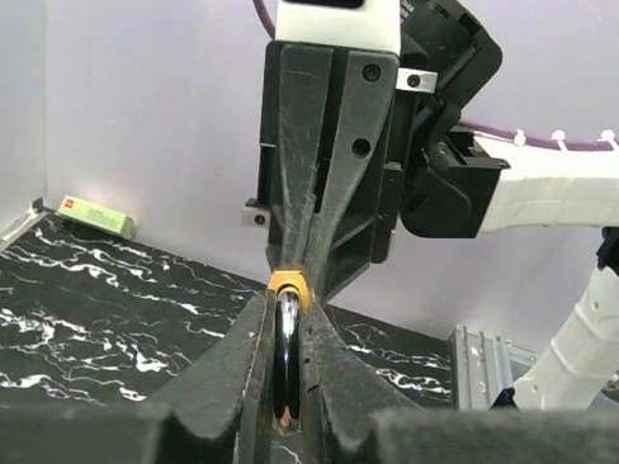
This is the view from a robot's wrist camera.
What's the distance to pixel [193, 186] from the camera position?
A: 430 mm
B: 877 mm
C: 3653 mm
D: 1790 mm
B
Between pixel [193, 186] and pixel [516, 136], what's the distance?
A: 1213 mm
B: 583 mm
B
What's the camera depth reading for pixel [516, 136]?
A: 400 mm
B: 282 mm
A
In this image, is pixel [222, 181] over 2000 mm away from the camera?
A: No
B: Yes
A
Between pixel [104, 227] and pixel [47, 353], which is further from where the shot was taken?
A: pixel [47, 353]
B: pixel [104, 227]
B
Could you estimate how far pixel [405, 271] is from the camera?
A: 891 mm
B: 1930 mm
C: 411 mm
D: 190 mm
A
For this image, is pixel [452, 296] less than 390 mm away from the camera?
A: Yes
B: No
B
